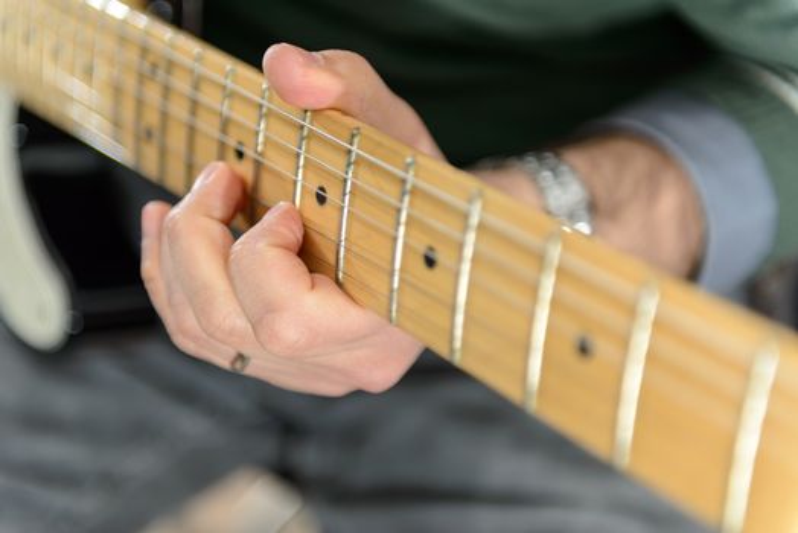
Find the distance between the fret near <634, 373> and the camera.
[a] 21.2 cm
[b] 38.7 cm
b
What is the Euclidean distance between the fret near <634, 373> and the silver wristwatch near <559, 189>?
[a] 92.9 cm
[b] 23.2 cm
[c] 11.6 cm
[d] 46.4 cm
b
